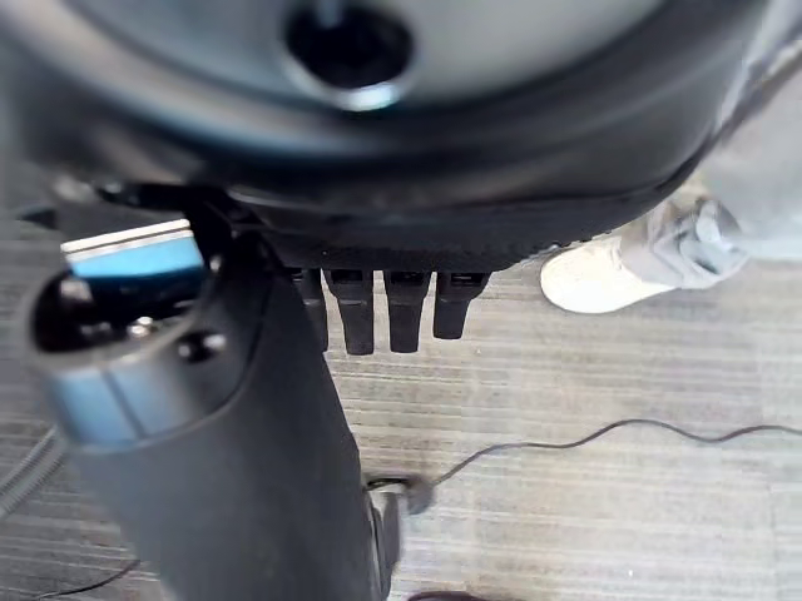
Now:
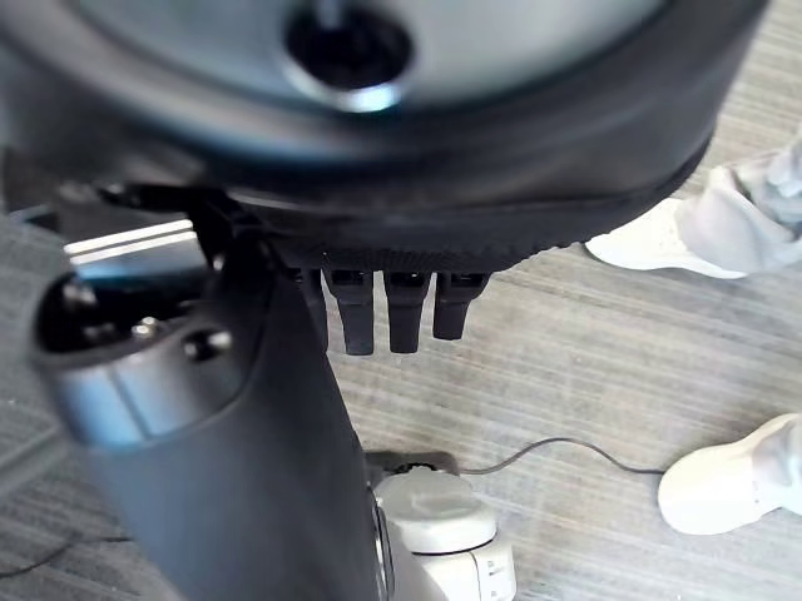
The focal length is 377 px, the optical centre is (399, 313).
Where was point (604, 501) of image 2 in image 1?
[534, 487]
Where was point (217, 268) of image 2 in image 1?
on the gripper
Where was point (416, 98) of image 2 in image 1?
moved
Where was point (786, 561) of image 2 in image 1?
[731, 513]
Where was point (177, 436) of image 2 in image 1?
moved
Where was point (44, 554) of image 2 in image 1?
out of view
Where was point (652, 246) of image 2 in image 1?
hidden
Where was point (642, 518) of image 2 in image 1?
[574, 497]
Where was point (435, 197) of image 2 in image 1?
on the gripper
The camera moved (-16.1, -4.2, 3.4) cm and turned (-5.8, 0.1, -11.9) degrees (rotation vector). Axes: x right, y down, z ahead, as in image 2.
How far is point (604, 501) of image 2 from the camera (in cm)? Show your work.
Same point in image 1: (534, 487)
Lens distortion: small
Without the rotation = (534, 487) rotated by (5.8, -0.1, 11.9) degrees = (494, 465)
Disparity in x = 494 - 604 = -110 px
Pixels from centre = 494 - 399 = 95 px
Depth = (focal length * move right - pixels from centre * move ahead) / disparity = (377 * (-16.1) - 95 * 3.4) / (-110) = (-6069.7 - 323) / (-110) = -6392.7 / (-110) = 58.1 cm
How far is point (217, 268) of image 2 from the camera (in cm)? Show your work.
Same point in image 1: it moves with the camera, so can't triangulate
Depth by eye ≈ 5.8 cm
